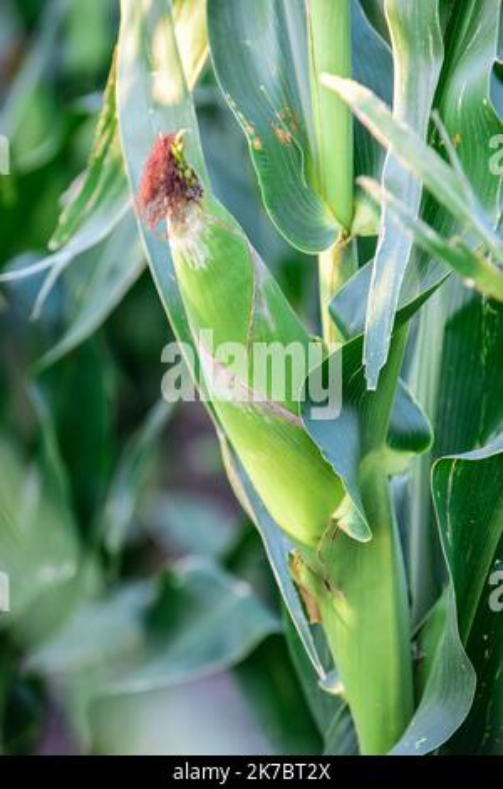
distance camera to the green corn husk: 1.018 metres
real distance point (346, 529) to the green corn husk at (252, 321): 0.136 metres
point (161, 187) distance to camera: 1.006 metres
d(point (295, 536), point (161, 187)): 0.224 metres
sensor-to-point (346, 529) distance: 1.066 metres
point (297, 81) distance to camera: 1.112 metres
point (295, 536) depth (from camera): 1.093 metres
